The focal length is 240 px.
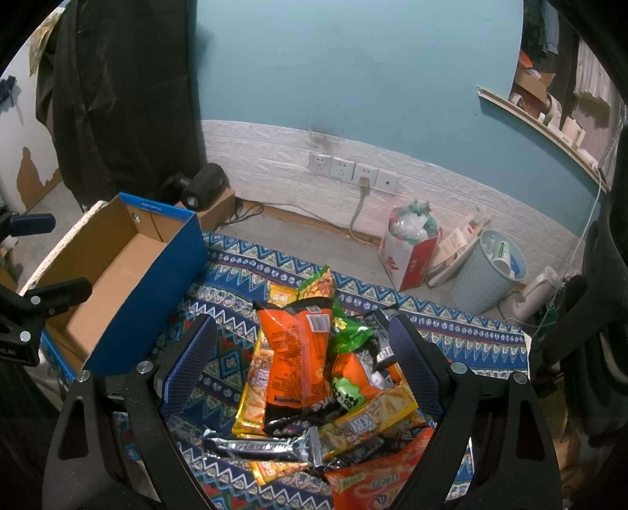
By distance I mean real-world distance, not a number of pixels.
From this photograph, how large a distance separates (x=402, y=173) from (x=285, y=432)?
32.00 inches

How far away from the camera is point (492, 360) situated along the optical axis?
12.10 inches

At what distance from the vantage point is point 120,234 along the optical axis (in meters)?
0.410

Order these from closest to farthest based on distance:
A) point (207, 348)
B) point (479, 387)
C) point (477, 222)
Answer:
point (479, 387), point (207, 348), point (477, 222)

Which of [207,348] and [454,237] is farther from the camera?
[454,237]

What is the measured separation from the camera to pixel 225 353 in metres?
0.308

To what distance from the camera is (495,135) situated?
1.724 feet

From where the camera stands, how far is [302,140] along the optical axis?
0.813m

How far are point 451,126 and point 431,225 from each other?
1.126 ft

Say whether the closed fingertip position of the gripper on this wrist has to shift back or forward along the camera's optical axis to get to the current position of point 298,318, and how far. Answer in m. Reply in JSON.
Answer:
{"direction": "forward", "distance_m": 0.125}

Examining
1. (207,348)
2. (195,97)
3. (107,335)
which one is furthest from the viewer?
(195,97)

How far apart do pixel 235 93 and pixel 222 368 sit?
2.937 feet

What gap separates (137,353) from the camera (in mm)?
270

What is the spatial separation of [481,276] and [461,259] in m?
0.108

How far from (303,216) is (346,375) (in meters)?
0.855

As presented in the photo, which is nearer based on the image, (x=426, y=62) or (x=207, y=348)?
(x=207, y=348)

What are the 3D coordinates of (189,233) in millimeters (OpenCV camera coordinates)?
(-177, -31, 344)

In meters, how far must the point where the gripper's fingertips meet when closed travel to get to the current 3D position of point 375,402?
0.179

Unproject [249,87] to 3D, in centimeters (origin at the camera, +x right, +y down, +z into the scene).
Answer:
(-19.9, -60.3, 71.0)

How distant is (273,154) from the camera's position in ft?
2.926

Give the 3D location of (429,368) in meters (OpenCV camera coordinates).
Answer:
(0.043, 0.040, 0.069)

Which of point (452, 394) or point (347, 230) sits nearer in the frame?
point (452, 394)

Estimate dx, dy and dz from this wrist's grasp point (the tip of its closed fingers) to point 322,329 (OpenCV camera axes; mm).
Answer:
(19, 47, 130)

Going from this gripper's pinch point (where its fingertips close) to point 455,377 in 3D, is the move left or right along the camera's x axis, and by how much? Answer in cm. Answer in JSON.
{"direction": "right", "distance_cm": 4.9}

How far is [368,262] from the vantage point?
3.092 ft

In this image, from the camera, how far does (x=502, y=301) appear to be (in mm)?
821

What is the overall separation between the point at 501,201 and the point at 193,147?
1.246 metres
